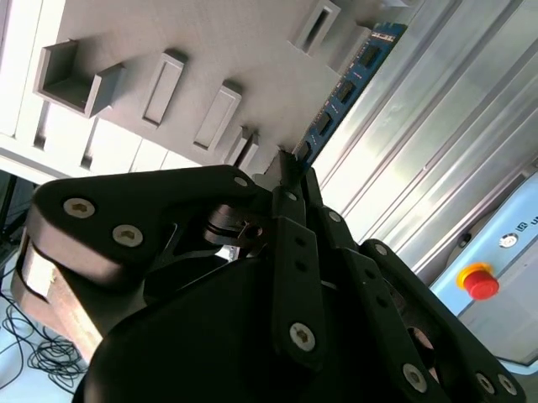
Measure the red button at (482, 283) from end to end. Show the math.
True size ≈ 2.8 cm
Opposite edges: (467, 291), (494, 278)
Size in the image = √((494 - 467)² + (291 - 278)²) = 30 px
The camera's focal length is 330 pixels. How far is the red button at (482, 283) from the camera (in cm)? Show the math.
Depth = focal length · true size / size in the image = 330 · 2.8 / 30 = 30.8 cm
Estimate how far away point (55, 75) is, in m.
0.229
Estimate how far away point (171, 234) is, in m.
0.098
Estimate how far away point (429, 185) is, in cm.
32.0
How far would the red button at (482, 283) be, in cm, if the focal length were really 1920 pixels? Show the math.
Depth = focal length · true size / size in the image = 1920 · 2.8 / 30 = 179.2 cm
